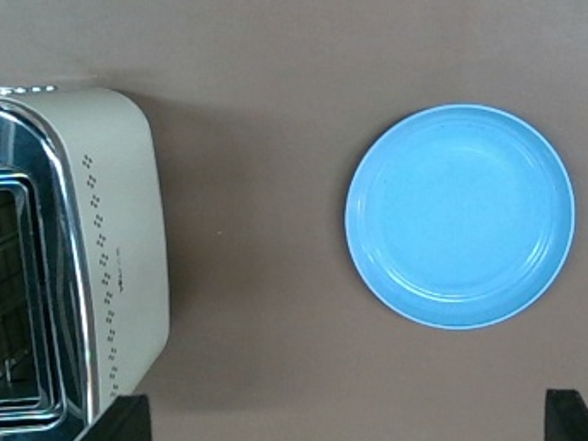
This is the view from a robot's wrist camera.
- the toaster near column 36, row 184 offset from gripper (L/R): Left by 20cm.
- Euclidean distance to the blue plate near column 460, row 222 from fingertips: 43cm.
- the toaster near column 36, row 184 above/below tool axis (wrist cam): Up by 2cm.
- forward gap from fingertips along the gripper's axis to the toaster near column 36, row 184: 23cm.
